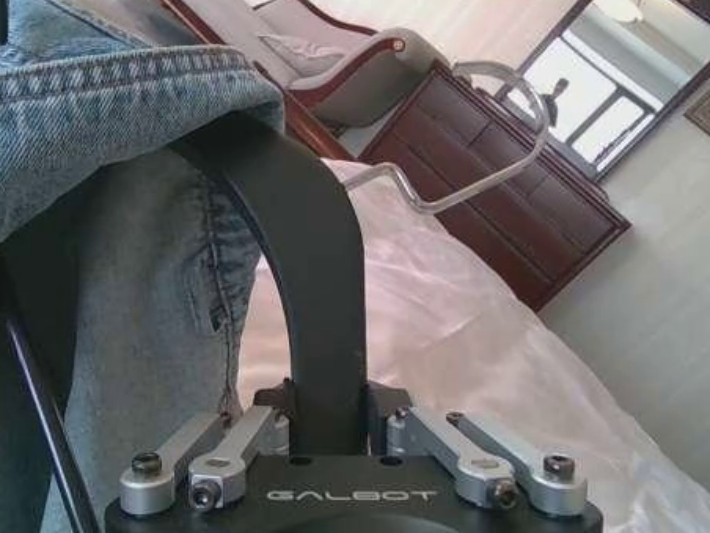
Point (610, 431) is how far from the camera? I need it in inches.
47.4 in.
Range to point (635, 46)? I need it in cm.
312.6 cm.
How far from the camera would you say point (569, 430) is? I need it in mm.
1033 mm.
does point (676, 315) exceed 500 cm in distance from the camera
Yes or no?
No.
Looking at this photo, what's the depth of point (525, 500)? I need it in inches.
4.7 in.
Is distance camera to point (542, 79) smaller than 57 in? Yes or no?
No.
